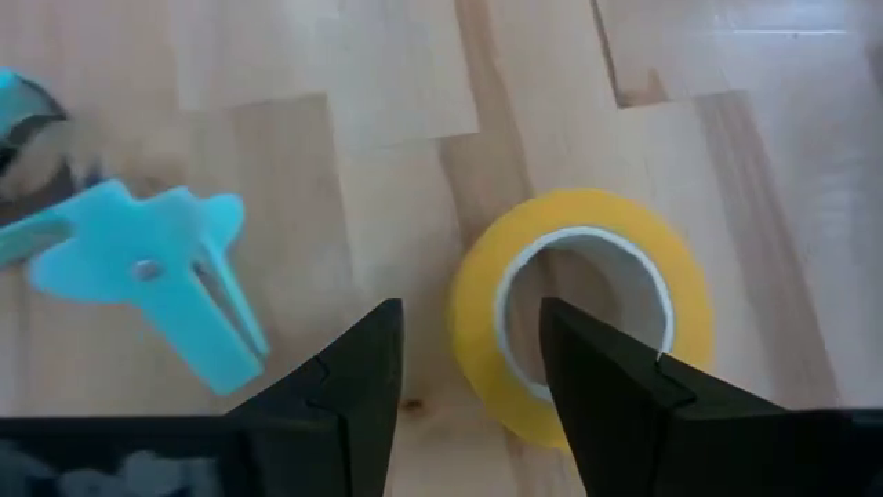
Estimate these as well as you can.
Tell me: which way should the gripper move sideways to avoid the yellow tape roll at x=574, y=220, left or right?
left
Hey, is the teal staple remover at x=124, y=249 off to the right of your fingertips? (Y/N)
N
Which vertical direction in the image should the gripper move in to avoid contact with the yellow tape roll at x=574, y=220?
down
